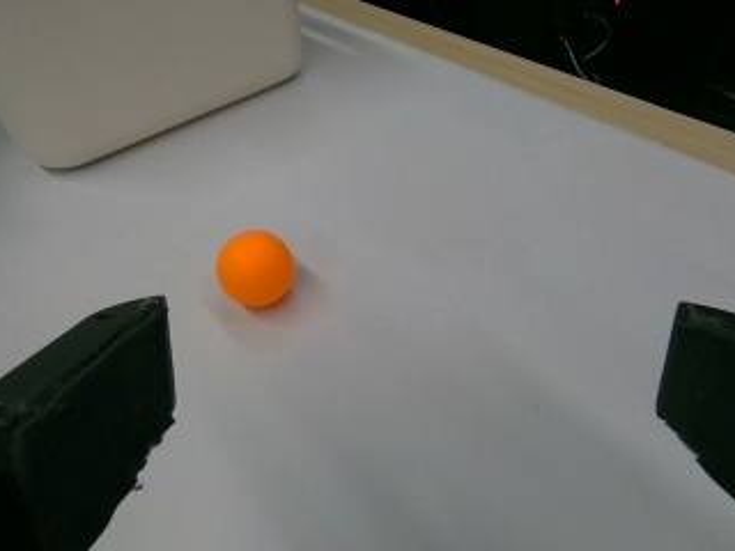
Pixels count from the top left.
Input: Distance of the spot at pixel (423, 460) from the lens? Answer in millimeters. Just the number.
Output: 205
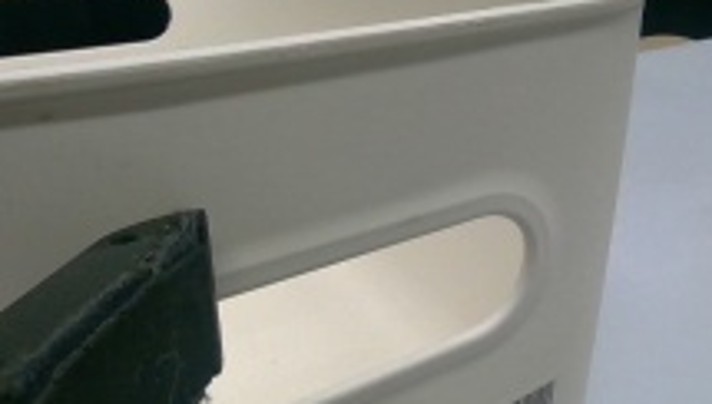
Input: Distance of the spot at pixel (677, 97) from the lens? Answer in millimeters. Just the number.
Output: 514
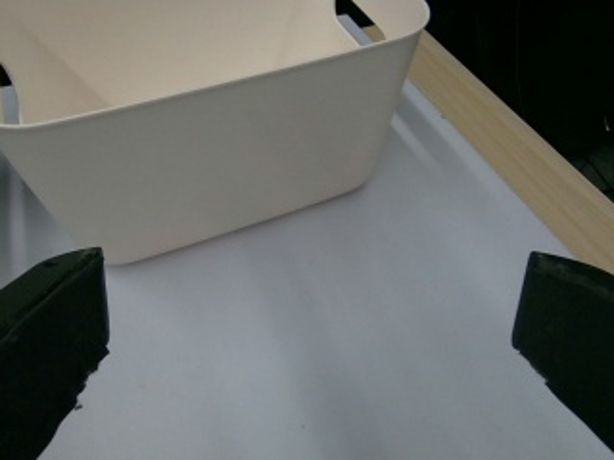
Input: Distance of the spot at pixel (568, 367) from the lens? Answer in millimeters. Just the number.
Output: 79
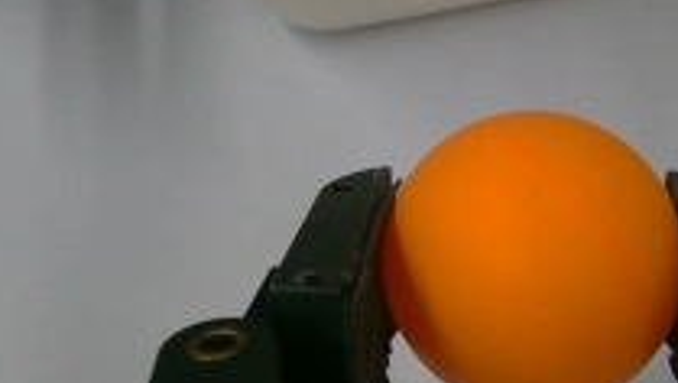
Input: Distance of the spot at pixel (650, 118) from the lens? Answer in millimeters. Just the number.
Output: 258
